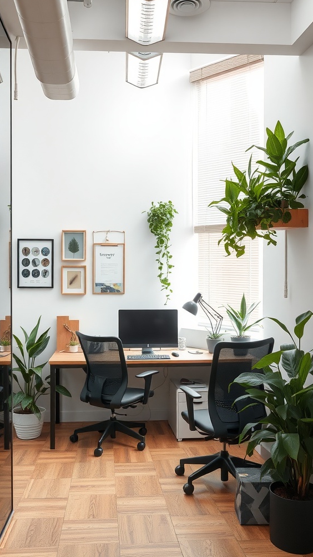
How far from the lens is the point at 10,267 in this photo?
2883 mm

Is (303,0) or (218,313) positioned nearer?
(303,0)

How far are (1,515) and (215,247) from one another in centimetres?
297

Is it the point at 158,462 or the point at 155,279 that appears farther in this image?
the point at 155,279

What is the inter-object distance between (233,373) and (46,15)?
229 centimetres

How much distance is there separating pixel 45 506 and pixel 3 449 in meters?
0.68

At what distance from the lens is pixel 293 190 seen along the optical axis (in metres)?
2.99

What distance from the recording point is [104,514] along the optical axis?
2.90 meters

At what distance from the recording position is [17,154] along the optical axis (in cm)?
461

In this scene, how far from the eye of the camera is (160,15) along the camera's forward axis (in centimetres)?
250

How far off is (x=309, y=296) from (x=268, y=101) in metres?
1.63

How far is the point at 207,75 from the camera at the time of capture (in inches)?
182

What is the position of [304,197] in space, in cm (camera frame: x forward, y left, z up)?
(299, -93, 50)

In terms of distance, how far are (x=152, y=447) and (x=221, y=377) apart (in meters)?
1.26

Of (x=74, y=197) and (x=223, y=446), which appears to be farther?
(x=74, y=197)

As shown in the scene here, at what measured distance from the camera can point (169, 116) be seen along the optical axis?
15.6 feet

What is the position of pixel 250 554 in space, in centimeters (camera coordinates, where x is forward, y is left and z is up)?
(248, -48, -142)

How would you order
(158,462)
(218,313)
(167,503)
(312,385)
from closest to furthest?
(312,385) → (167,503) → (158,462) → (218,313)

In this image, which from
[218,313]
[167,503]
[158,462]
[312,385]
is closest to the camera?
[312,385]

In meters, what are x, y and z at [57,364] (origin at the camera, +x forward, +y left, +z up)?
(4.06, 0.84, -0.73)

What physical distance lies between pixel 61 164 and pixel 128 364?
2.03 m

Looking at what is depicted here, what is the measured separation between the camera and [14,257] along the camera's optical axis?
4609 mm

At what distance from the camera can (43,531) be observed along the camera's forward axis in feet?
8.84
